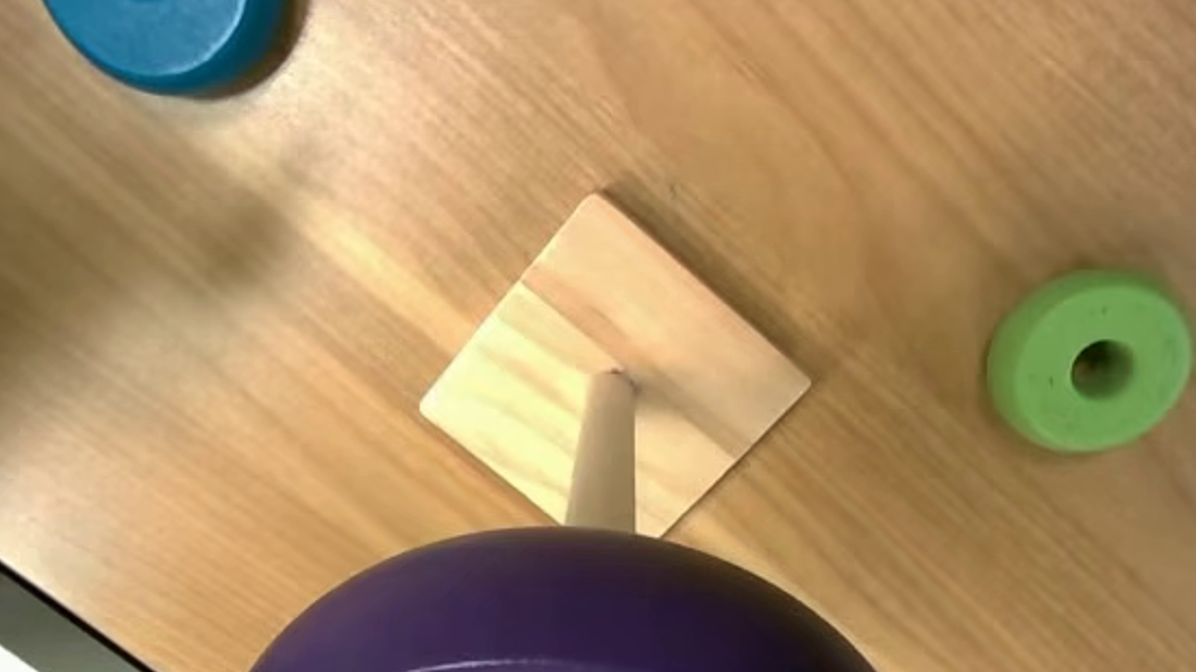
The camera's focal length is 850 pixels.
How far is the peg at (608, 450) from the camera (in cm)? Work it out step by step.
Physical size ≈ 1.3 cm
Edges: (577, 449), (633, 451)
Size in pixels = √((633 - 577)² + (451 - 449)²) = 56 px
Distance = focal length · physical size / size in pixels = 850 · 1.3 / 56 = 19.7 cm
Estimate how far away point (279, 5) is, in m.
0.230
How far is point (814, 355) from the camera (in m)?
0.260
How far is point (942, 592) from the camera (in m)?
0.285
